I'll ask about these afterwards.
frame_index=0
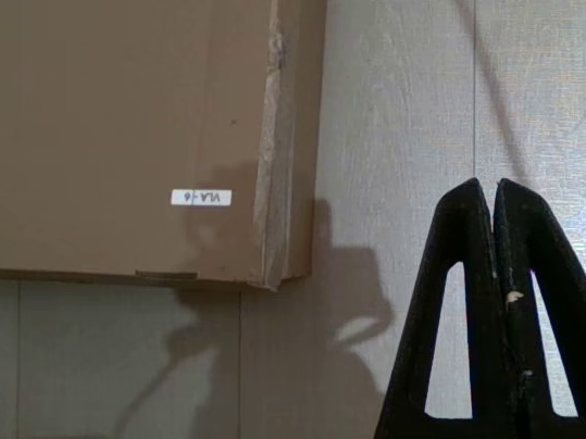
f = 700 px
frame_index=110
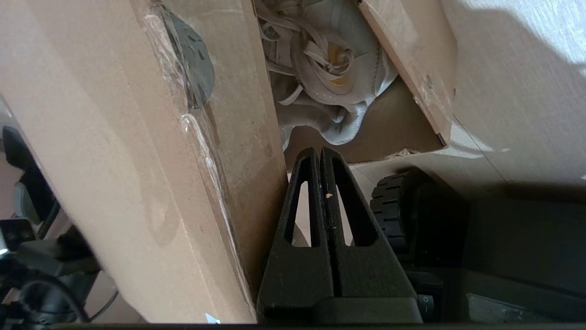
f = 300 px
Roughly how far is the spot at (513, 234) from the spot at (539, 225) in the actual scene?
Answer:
1.2 inches
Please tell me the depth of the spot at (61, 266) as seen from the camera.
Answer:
13.0 inches
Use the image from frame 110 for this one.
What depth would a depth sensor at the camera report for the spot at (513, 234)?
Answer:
14.0 inches
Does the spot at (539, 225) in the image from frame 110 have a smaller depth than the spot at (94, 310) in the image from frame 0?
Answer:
yes
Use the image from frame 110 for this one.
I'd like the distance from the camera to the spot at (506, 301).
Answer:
11.8 inches
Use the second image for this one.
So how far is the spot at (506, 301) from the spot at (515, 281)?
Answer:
1.0 inches
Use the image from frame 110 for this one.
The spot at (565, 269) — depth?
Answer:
11.9 inches
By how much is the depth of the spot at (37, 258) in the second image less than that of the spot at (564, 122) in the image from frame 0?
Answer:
8.5 inches
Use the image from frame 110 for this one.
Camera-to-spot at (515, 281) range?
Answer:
12.2 inches
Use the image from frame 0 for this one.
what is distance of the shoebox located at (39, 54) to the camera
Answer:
20.2 inches
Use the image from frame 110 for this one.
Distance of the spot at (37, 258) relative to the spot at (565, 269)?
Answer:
22.5 inches
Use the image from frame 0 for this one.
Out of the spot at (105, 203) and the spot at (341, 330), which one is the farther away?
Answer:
the spot at (341, 330)
